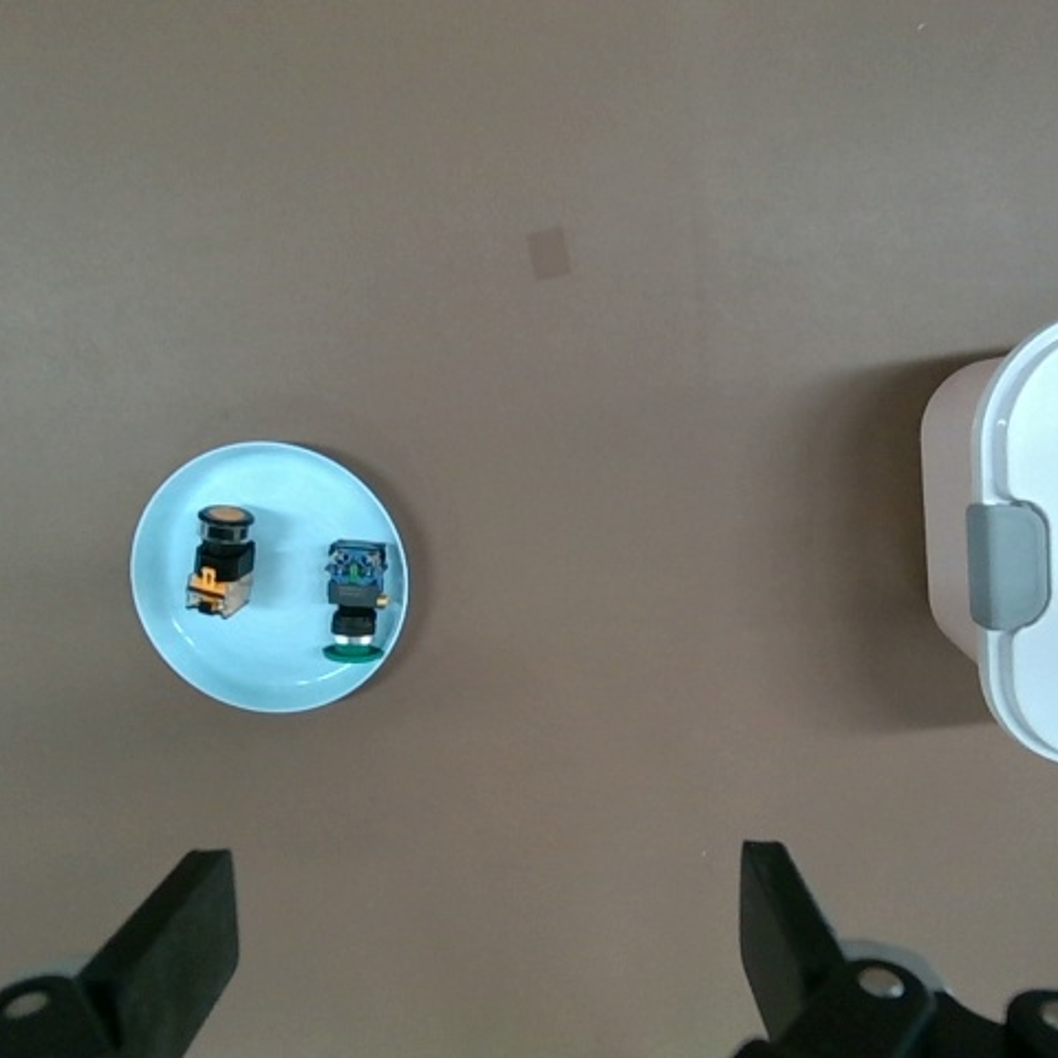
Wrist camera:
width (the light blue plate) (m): 0.18
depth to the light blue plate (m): 0.59
